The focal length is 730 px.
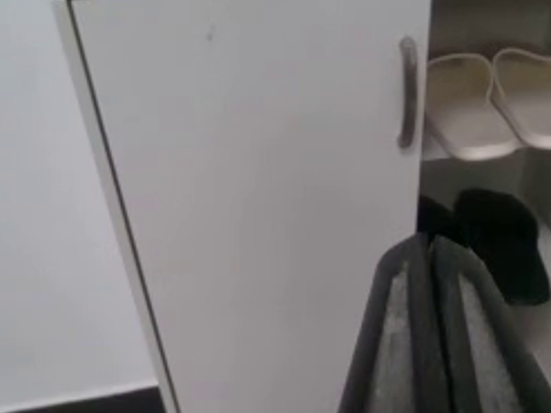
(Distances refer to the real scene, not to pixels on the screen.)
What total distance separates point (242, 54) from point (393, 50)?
110 millimetres

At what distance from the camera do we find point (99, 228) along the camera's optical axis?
0.92 metres

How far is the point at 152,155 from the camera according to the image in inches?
21.57

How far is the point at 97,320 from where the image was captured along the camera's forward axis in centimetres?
101.3

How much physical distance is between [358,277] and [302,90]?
0.20m

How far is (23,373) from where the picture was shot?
104.8 centimetres

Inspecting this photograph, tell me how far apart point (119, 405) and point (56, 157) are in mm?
425

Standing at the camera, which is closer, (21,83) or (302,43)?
(302,43)

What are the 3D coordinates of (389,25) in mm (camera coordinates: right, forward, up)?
(81, 528, 126)

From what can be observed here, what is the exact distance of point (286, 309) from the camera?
0.67 meters

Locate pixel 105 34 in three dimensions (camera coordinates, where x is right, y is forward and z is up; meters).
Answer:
(-0.104, 0.492, 0.106)

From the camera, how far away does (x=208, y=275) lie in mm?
625

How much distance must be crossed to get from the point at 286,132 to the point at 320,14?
0.09m

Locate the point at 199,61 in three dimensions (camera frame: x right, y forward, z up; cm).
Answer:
(-4.9, 51.5, 9.5)

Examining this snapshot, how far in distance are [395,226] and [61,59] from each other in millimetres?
388

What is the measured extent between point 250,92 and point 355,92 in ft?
0.26

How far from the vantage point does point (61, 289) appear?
3.179ft

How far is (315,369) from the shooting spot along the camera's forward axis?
2.397 ft

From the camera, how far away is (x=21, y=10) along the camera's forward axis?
2.502ft
